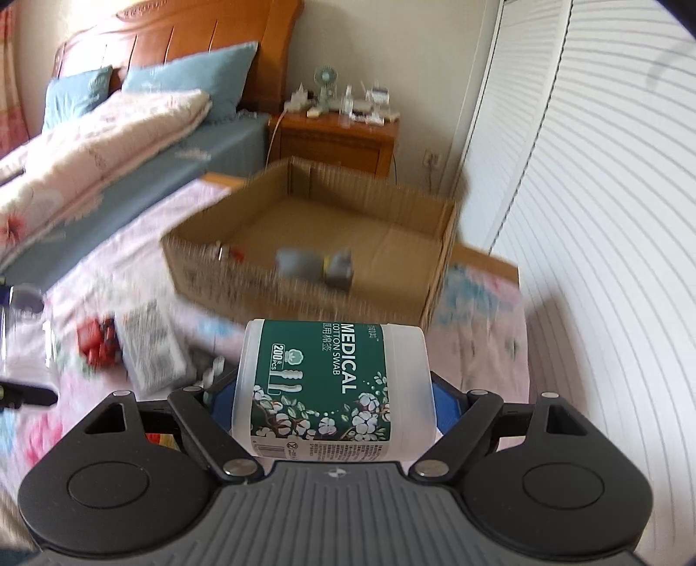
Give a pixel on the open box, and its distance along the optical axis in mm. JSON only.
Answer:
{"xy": [312, 261], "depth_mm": 298}

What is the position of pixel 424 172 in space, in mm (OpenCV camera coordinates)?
(428, -621, 1464)

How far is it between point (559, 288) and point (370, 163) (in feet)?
2.823

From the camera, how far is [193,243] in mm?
318

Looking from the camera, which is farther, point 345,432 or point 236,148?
point 236,148

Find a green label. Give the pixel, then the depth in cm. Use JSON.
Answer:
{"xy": [332, 388], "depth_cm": 11.2}

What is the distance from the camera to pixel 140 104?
2.953 ft

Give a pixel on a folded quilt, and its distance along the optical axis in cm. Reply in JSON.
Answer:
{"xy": [87, 143], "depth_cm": 61.3}

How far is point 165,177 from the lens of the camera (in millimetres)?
718

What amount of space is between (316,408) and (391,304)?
0.743 feet

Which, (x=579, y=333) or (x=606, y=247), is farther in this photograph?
(x=579, y=333)

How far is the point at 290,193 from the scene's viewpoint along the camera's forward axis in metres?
0.468

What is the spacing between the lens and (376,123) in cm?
112.8

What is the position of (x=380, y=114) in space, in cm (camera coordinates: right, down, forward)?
(17.8, -75.4, 116.8)

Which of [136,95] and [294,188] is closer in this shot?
[294,188]

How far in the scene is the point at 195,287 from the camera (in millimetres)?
291

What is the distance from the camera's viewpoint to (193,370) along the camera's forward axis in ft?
0.779

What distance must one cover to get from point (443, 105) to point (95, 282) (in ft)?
4.793

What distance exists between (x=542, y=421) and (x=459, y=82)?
152.7 centimetres

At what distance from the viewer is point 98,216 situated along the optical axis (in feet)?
1.871
